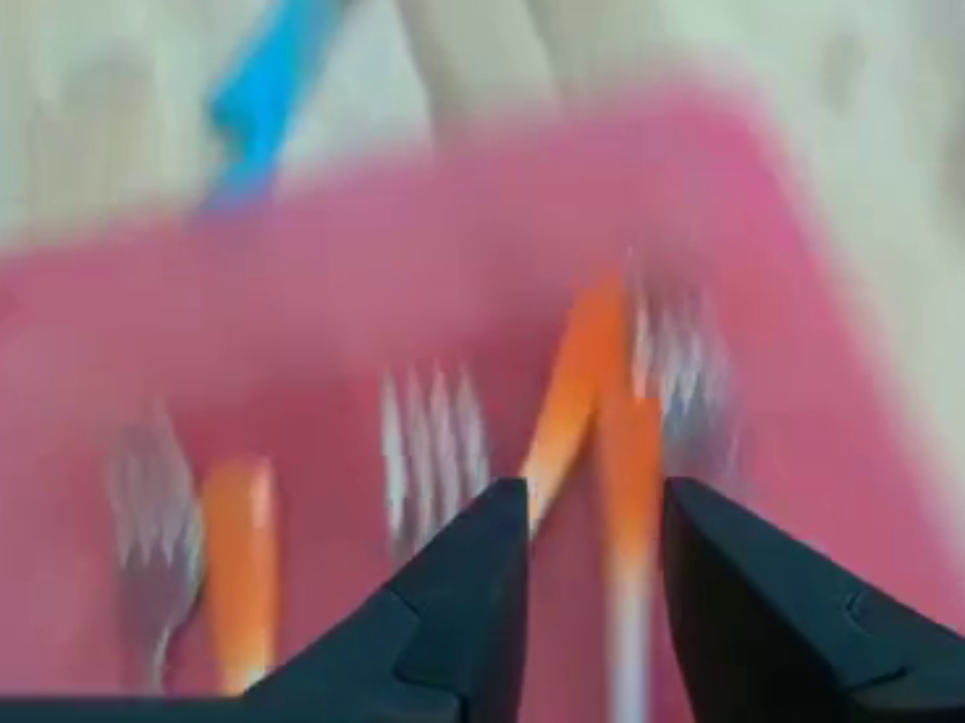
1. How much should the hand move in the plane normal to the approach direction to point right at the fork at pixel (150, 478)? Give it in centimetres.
left: 11.4 centimeters / down: 4.8 centimeters
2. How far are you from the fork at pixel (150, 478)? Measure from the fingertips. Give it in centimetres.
16.4 centimeters
